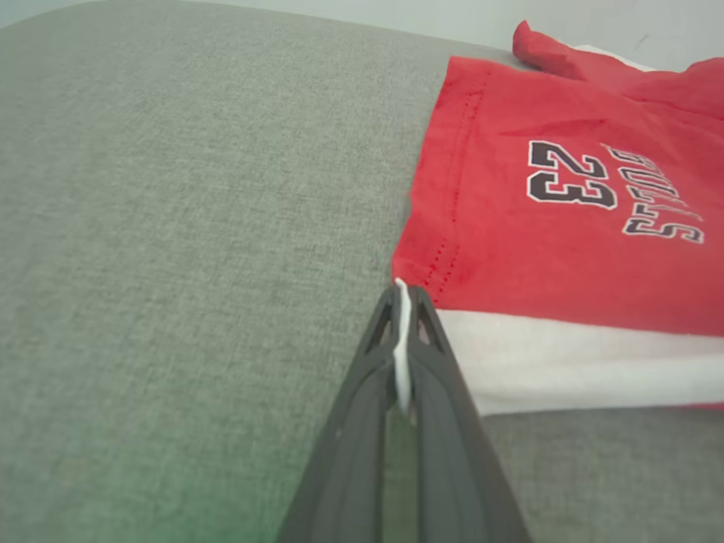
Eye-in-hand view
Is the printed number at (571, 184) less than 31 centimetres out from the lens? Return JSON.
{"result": true}
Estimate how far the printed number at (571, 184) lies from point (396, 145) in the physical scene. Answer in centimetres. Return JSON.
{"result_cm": 7.6}
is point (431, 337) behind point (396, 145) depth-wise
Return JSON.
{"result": false}
